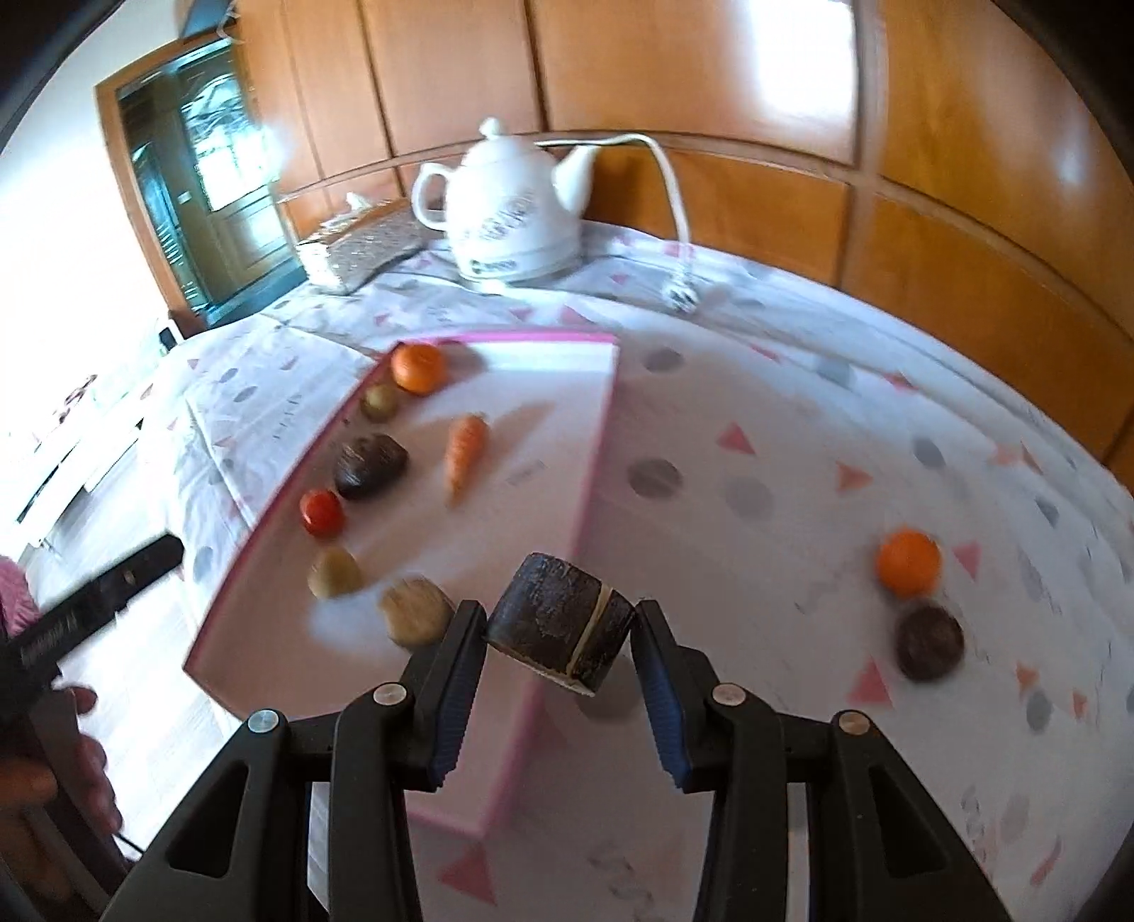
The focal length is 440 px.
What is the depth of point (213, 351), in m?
0.51
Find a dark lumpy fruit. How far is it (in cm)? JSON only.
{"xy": [372, 462], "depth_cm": 24.2}
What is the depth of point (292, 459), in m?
0.30
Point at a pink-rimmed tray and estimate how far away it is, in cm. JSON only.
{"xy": [281, 648], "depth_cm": 19.2}
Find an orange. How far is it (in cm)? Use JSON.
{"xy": [907, 564], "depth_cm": 16.5}
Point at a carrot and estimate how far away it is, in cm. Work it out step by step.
Pixel: (470, 430)
Endpoints: (457, 500), (472, 414)
Size in pixels = √((472 - 457)² + (500 - 414)²) = 87 px
Actual size ≈ 5.3 cm
Depth = focal length × actual size / size in pixels = 440 × 5.3 / 87 = 26.8 cm
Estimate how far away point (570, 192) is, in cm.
36.9
